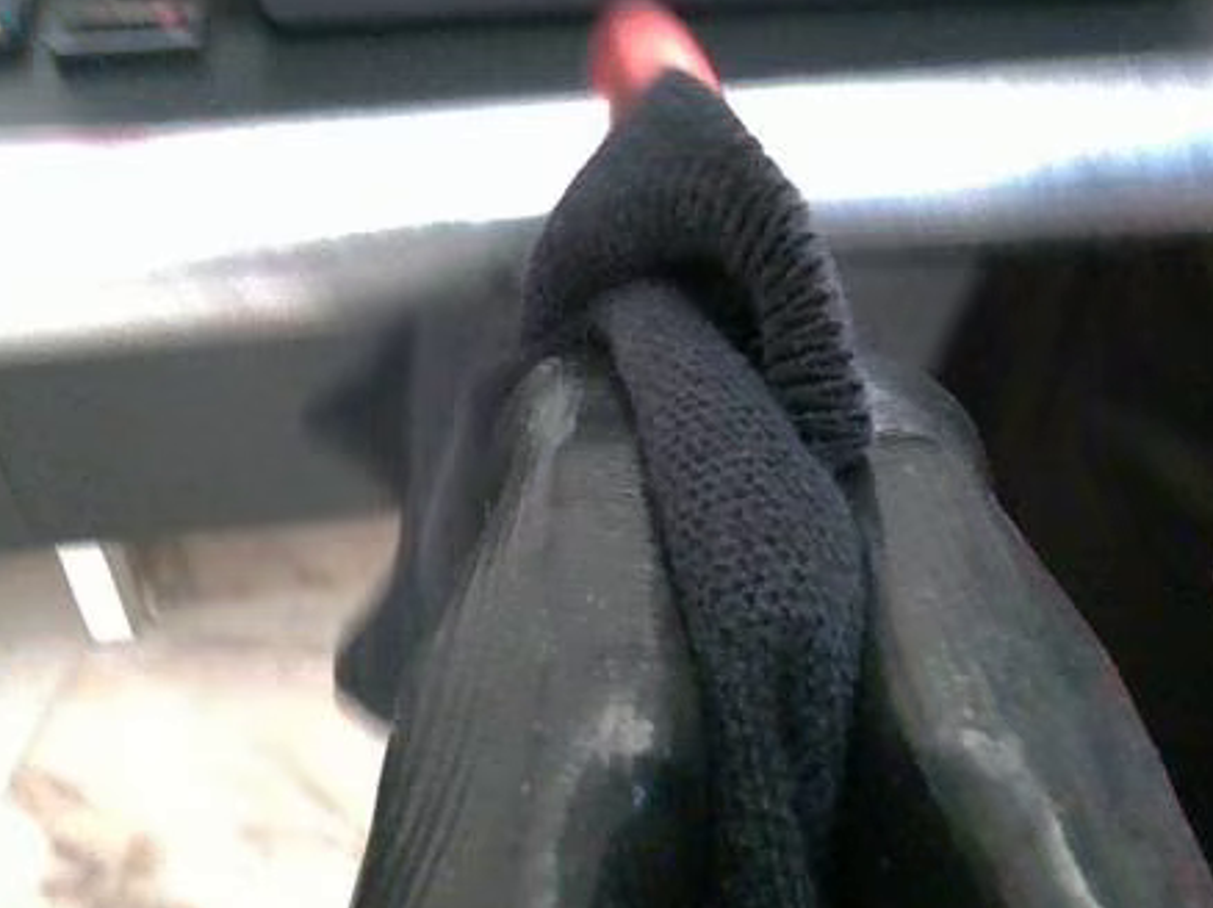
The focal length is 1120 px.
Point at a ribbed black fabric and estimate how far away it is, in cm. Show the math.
Pixel: (677, 253)
Edge pixels: (631, 120), (825, 859)
Span in the image = sqrt((825 - 631)^2 + (859 - 120)^2) = 764 px
Physical span ≈ 4.9 cm
Distance from the camera = focal length * physical span / span in the image = 1120 * 4.9 / 764 = 7.2 cm
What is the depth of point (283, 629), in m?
1.037
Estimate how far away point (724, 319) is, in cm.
7.4
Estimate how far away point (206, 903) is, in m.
0.842
